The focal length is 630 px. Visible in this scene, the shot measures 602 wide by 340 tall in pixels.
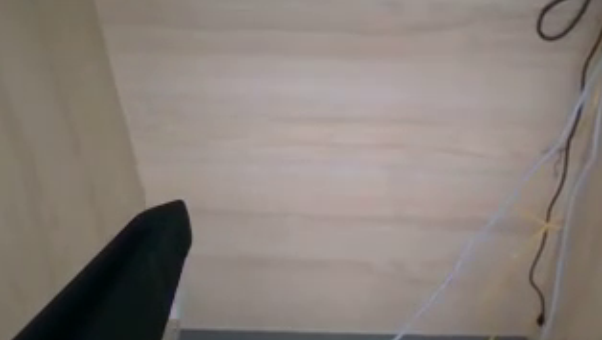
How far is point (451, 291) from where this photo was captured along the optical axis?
47.37 inches

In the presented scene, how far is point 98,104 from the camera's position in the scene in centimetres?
96.7

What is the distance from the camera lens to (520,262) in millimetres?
1139

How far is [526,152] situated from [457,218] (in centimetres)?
17.2

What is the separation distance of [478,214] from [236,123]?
438 millimetres

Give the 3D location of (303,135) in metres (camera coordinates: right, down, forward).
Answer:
(0.008, -0.053, 1.041)

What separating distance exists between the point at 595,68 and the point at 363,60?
0.337 metres

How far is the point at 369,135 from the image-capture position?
1.028 metres

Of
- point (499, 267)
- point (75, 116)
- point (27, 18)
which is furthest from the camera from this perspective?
point (499, 267)

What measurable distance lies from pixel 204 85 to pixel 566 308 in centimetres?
69.4

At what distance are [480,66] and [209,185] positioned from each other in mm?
487

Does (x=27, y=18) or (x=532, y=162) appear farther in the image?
(x=532, y=162)

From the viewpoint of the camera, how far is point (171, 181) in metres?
1.118

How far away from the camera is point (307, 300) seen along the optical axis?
1259 millimetres

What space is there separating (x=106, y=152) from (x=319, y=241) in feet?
1.286

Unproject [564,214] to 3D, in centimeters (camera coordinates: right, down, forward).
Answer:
(45.1, 7.4, 104.0)

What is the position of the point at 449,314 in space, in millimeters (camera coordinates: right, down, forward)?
(300, 290, 1238)

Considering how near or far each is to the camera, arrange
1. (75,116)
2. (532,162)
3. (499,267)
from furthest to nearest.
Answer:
(499,267) → (532,162) → (75,116)

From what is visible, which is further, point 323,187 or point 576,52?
point 323,187

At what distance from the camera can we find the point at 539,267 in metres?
1.112

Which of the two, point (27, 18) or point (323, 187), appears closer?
point (27, 18)

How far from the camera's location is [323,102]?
3.299 ft

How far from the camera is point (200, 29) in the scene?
3.148 feet
